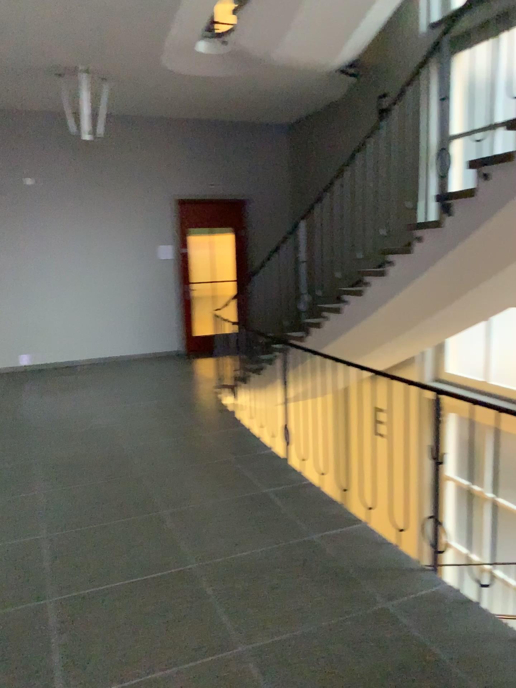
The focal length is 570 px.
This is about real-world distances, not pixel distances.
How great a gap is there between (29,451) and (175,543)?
2.04 metres

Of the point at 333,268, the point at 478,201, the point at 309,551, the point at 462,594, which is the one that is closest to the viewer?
the point at 462,594

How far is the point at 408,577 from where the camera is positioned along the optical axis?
8.84ft

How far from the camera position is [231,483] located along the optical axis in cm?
390

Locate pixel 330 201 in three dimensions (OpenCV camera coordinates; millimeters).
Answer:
(612, -1119, 4734)

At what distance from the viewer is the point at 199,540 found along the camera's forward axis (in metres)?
3.12

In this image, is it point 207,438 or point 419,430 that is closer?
point 419,430

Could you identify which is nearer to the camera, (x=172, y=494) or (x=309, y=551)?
(x=309, y=551)

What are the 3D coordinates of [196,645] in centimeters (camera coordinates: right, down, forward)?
(-24, 124, 230)

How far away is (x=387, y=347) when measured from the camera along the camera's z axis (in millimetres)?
4922

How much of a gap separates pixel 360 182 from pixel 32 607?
11.4ft

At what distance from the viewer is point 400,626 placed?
93.2 inches

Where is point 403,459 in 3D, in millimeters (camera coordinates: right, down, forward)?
(754, 635, 2943)

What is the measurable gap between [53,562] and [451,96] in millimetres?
3415

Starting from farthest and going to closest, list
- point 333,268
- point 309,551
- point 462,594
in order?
point 333,268
point 309,551
point 462,594

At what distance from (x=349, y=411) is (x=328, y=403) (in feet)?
1.01

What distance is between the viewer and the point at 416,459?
2.79 meters

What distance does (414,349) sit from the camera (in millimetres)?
4984

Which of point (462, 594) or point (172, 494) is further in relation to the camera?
point (172, 494)

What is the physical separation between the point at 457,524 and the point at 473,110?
7.42 ft

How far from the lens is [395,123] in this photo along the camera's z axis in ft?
12.8

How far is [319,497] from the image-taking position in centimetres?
365

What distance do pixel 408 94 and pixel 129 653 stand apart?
3.53 m
